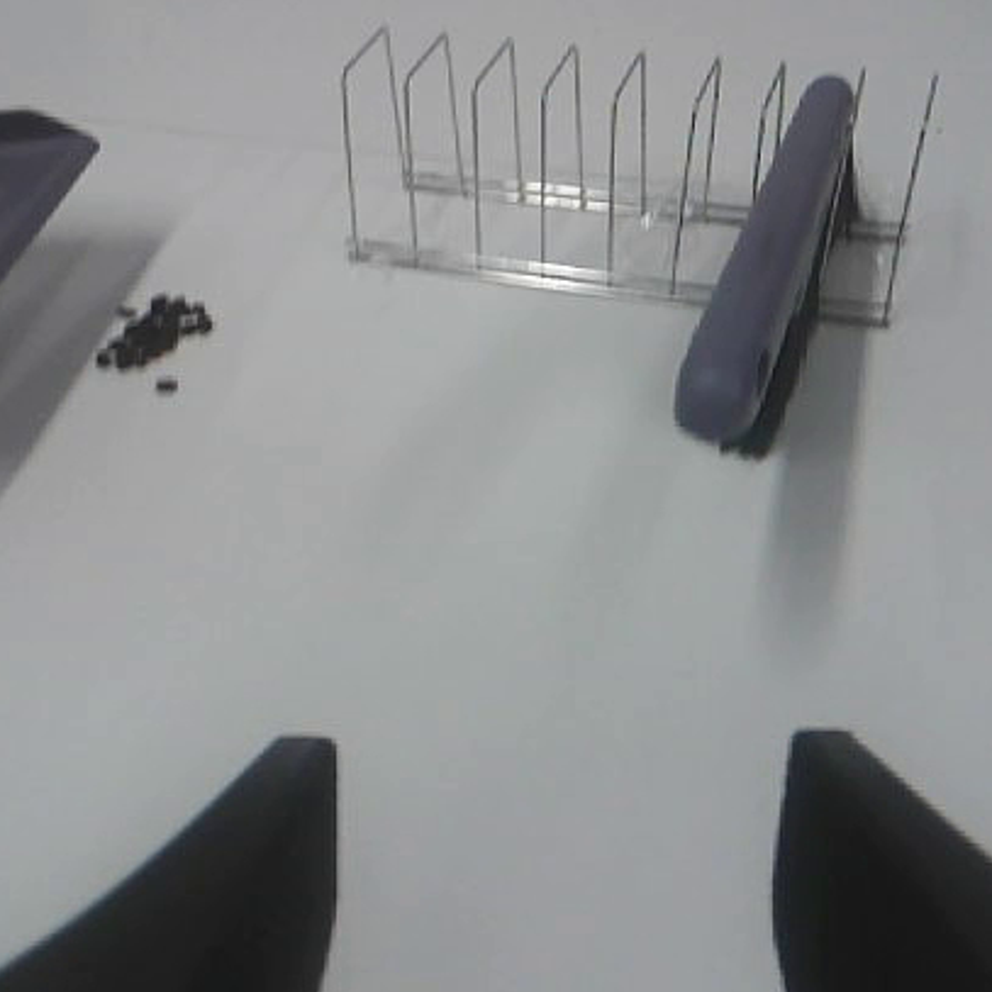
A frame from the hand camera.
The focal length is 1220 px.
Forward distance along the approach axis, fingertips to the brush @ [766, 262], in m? About 0.357 m.
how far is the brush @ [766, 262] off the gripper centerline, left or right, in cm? Right: 8.6 cm.
